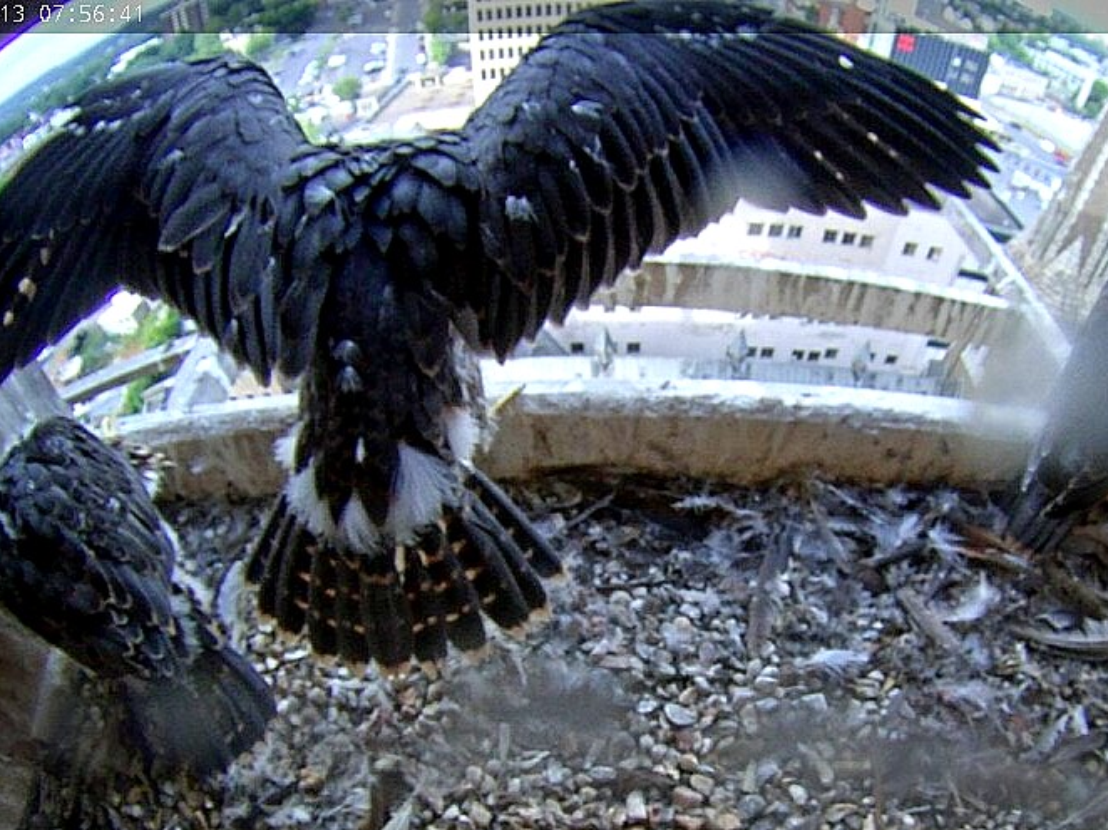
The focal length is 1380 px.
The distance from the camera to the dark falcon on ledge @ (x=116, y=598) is 1.164 m.
